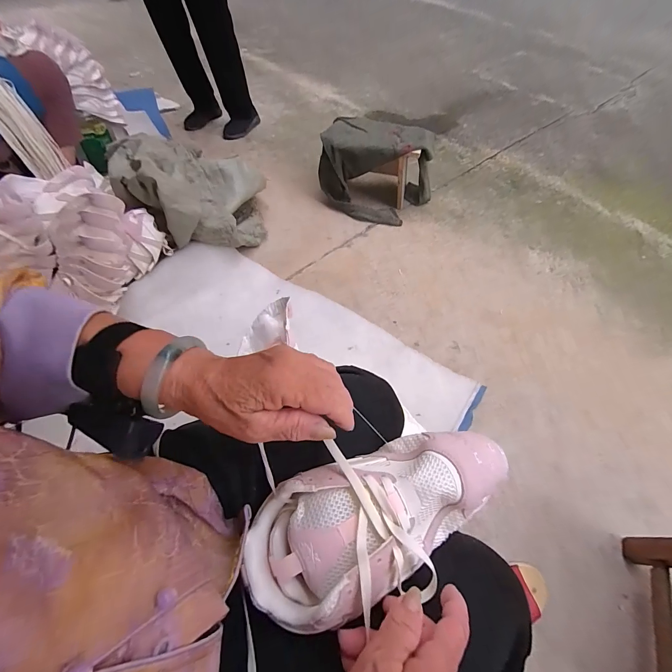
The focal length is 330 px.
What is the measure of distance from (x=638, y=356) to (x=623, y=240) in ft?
2.001

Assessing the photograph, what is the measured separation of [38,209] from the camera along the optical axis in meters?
0.820

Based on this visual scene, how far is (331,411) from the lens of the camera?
230 mm

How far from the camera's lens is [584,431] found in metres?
0.834

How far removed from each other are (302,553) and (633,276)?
1447 millimetres

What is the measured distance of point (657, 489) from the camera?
75.5cm

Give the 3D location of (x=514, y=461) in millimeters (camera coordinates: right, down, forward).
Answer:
(433, 305, 790)

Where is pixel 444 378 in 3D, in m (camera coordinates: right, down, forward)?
(0.296, 0.116, 0.886)

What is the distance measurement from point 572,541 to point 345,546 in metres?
0.700

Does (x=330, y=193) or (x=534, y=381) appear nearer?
(x=534, y=381)

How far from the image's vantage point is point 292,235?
47.04 inches

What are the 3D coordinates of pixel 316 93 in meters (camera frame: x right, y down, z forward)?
(-0.121, -1.471, 1.973)

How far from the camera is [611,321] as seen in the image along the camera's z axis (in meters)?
1.029

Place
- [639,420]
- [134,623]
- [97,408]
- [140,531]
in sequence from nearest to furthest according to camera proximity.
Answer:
[134,623], [140,531], [97,408], [639,420]

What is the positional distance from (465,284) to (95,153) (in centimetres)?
142.4

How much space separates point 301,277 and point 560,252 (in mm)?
959

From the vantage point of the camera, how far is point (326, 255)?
1.137 m

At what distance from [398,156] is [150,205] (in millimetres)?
815

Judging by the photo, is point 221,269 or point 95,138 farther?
point 95,138

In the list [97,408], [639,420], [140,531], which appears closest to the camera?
[140,531]

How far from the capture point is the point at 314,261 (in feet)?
3.690

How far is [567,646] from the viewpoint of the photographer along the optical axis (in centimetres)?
59.8

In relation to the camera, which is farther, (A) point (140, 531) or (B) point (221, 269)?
(B) point (221, 269)
